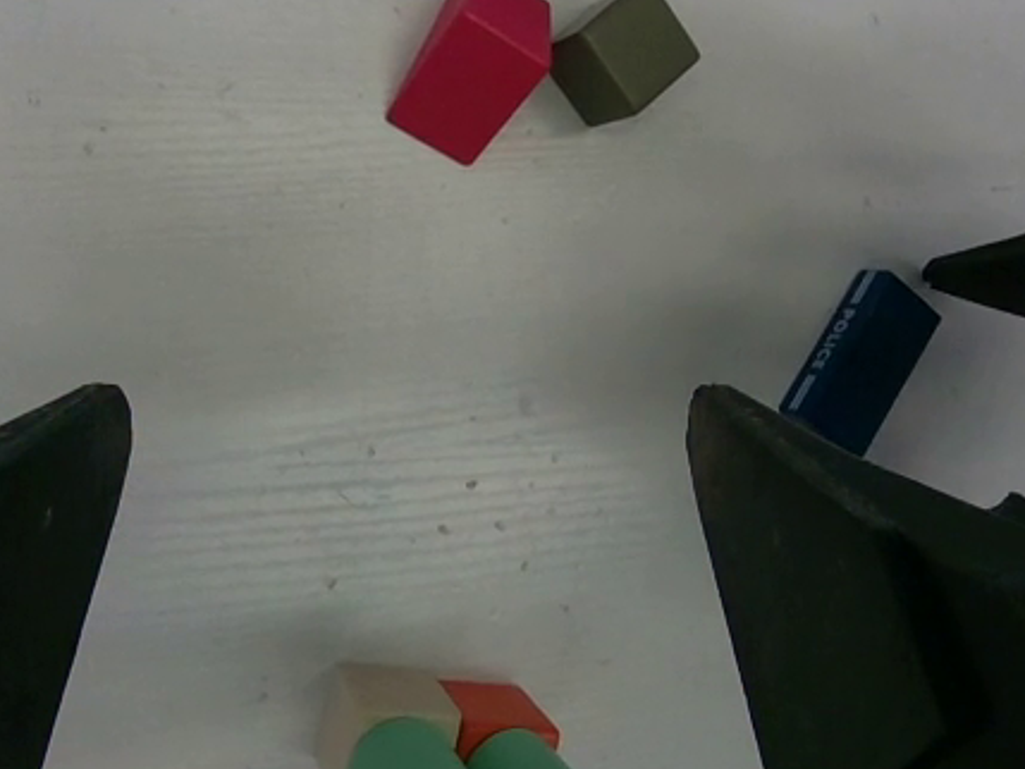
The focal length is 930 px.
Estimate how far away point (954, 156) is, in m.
0.338
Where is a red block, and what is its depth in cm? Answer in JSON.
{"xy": [507, 710], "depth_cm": 26.5}
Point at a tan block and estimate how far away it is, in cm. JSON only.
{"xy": [381, 715], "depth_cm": 24.4}
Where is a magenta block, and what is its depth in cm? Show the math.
Pixel: (471, 58)
Edge pixels: (425, 36), (531, 91)
Span in the image = sqrt((531 - 425)^2 + (91 - 36)^2) = 119 px
Physical span ≈ 3.3 cm
Depth = focal length * physical span / span in the image = 930 * 3.3 / 119 = 25.8 cm
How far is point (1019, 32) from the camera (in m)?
0.346
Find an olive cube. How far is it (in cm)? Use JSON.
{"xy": [624, 51], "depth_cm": 26.2}
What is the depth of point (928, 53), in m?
0.333
